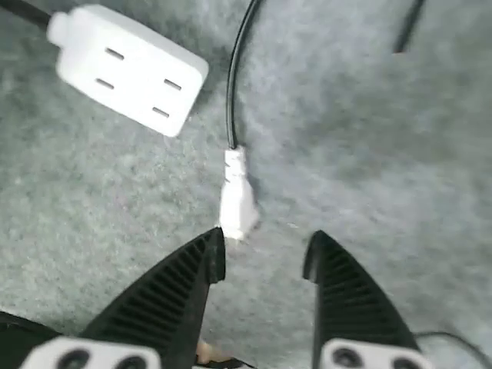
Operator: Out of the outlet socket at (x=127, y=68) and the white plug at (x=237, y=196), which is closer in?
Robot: The outlet socket is the nearer one.
